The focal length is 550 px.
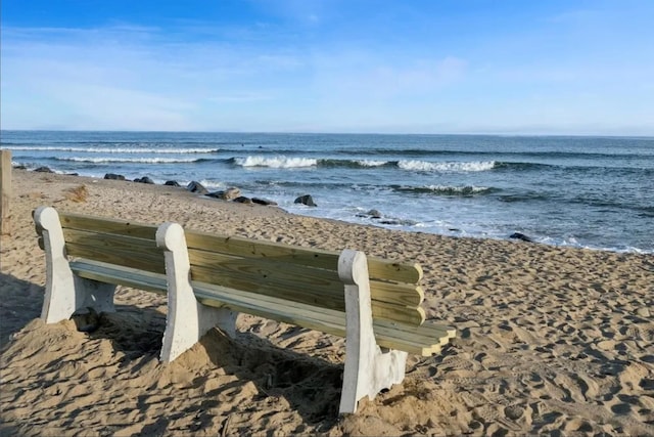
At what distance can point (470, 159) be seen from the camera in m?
41.9

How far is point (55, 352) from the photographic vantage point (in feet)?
13.4

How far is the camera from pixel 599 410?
355 centimetres

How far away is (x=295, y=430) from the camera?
3031mm

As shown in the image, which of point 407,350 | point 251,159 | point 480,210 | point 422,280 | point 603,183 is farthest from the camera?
point 251,159

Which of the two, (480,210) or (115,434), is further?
(480,210)

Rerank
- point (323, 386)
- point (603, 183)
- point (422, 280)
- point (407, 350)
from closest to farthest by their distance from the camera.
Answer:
1. point (407, 350)
2. point (323, 386)
3. point (422, 280)
4. point (603, 183)

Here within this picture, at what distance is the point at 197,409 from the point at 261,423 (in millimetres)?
435

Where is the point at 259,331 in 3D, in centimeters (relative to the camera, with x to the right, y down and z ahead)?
(-61, 102, 493)

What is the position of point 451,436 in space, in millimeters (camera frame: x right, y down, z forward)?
(683, 1197, 2998)

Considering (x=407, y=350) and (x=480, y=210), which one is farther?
(x=480, y=210)

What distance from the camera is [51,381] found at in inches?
145

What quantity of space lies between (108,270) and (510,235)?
9.57m

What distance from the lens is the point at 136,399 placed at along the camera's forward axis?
3422mm

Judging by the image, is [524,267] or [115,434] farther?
[524,267]

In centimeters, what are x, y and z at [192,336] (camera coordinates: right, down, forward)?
(-95, 83, 386)

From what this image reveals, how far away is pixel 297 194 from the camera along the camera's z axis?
67.5ft

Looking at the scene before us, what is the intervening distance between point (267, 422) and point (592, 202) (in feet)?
58.0

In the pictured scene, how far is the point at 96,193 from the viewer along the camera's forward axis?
1683 centimetres

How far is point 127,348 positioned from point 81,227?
100cm

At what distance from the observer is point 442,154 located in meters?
47.3

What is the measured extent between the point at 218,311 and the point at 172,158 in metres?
39.0

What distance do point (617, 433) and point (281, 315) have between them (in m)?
2.12
